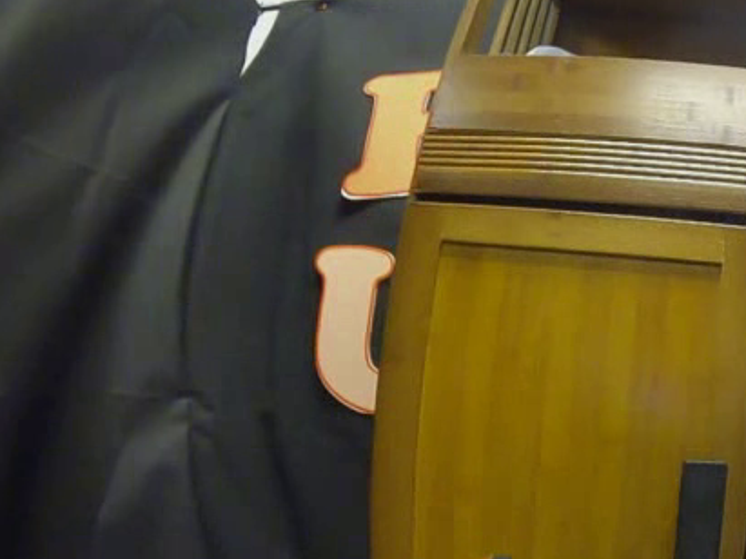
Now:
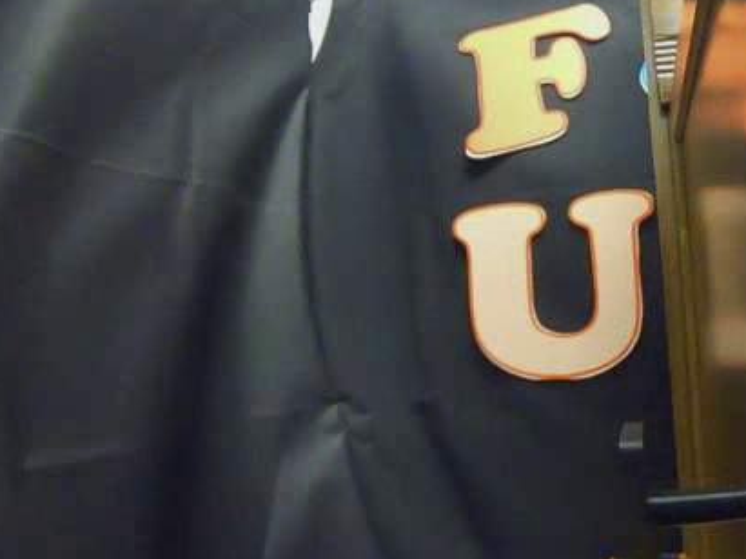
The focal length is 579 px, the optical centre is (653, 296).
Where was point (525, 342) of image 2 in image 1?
[355, 375]
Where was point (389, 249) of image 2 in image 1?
[264, 267]
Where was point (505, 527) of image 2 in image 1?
[318, 542]
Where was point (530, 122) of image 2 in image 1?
[402, 173]
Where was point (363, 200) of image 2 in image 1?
[248, 219]
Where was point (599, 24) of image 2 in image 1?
hidden
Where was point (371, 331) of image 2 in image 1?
[230, 336]
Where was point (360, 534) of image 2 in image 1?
[192, 514]
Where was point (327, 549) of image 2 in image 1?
[163, 521]
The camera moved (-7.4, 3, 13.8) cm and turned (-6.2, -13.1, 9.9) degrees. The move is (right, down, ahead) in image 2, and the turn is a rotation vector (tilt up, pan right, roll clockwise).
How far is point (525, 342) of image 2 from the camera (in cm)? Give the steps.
Match in image 1: (355, 375)
Lens distortion: too large to triangulate
Depth by eye ≈ 79.9 cm
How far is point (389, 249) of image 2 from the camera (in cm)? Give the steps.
Match in image 1: (264, 267)
Lens distortion: too large to triangulate
Depth by eye ≈ 84.0 cm
